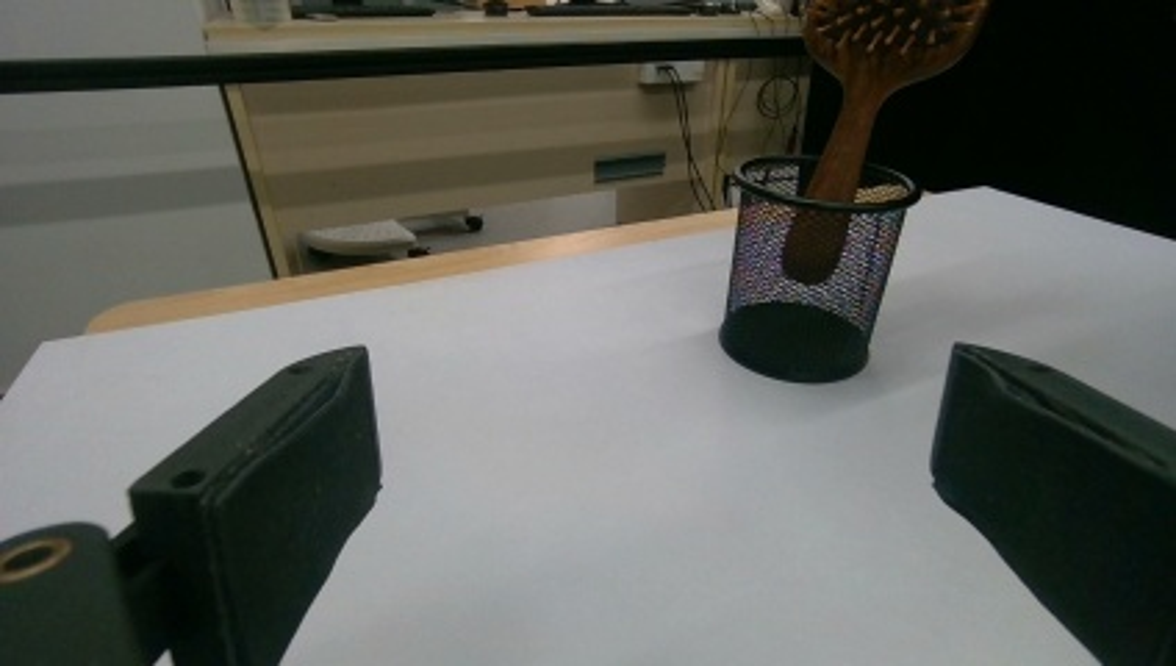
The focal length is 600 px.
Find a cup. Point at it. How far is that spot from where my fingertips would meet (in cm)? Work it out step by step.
Where the fingertips would meet: at (640, 373), depth: about 11.4 cm
Cup: at (797, 326), depth: about 30.5 cm
Ahead = object depth - fingertip depth = 30.5 - 11.4 = 19.1 cm
Right of the fingertips: about 9.6 cm
Down from the fingertips: about -1.1 cm
Straight-line distance = sqrt(ahead^2 + right^2 + down^2) = sqrt(19.1^2 + 9.6^2 + (-1.1)^2) = 21.4 cm
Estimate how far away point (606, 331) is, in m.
0.364
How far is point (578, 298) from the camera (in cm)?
40.4
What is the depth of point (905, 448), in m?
0.271
